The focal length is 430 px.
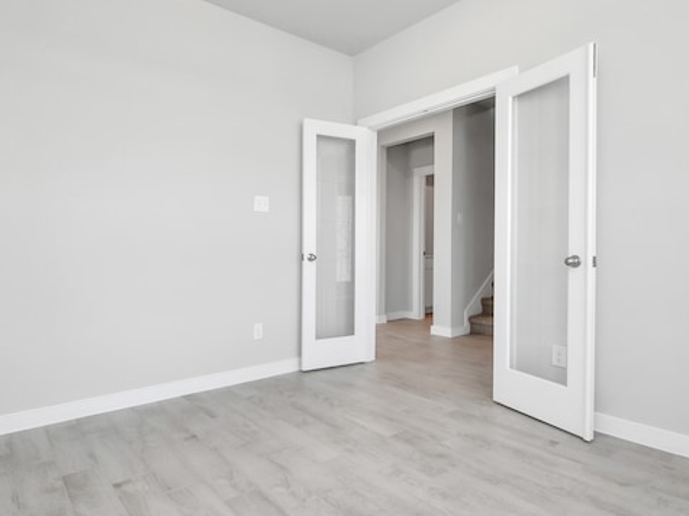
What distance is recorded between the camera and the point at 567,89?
104 inches

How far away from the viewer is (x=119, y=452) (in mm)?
2234

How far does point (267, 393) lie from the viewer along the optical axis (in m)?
3.19

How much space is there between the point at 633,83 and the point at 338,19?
7.23 feet

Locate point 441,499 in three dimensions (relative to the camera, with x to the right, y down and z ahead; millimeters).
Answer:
(405, 1018, 1870)

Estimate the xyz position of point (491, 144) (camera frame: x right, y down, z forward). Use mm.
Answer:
(1946, -1533, 5872)

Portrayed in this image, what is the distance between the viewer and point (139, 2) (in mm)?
2893

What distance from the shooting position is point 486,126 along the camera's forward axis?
229 inches

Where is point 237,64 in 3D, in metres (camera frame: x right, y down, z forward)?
(-0.87, -1.56, 3.40)

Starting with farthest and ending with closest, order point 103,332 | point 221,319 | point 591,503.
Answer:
point 221,319 > point 103,332 > point 591,503

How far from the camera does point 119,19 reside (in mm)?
2809

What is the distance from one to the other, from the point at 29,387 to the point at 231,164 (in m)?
2.01

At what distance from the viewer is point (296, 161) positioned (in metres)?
3.81

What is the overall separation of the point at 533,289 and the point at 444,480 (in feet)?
4.63

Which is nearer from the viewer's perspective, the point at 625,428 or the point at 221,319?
the point at 625,428

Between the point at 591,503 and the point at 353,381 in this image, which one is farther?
the point at 353,381

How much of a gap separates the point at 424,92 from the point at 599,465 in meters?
2.82

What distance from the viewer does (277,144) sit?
3.67 metres

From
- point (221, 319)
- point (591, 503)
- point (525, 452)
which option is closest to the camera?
point (591, 503)

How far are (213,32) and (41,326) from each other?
2.43 meters

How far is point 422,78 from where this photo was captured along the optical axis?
359cm

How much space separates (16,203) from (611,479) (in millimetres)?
3444

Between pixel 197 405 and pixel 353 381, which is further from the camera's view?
pixel 353 381
